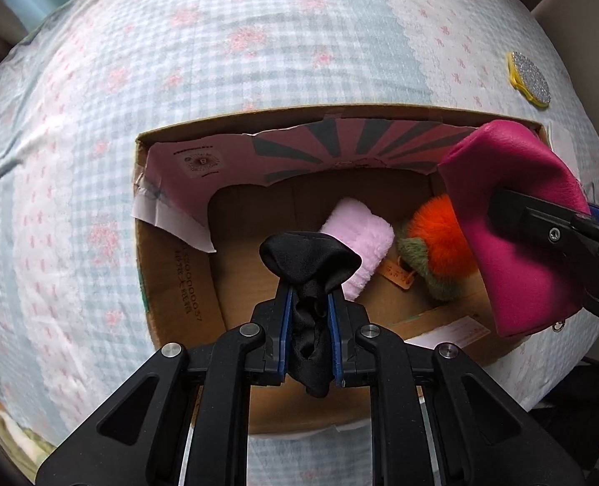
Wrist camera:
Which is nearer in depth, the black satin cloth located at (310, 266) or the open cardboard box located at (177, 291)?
It looks like the black satin cloth is nearer.
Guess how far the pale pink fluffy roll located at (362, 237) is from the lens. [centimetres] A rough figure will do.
About 18 cm from the camera.
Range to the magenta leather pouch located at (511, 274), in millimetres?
The depth is 78 mm.
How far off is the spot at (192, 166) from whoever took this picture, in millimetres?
It's roughly 153 mm from the lens.
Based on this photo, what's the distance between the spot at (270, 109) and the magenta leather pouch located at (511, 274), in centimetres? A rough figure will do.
Roughly 14 cm in a straight line.
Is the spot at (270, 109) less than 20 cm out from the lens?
Yes
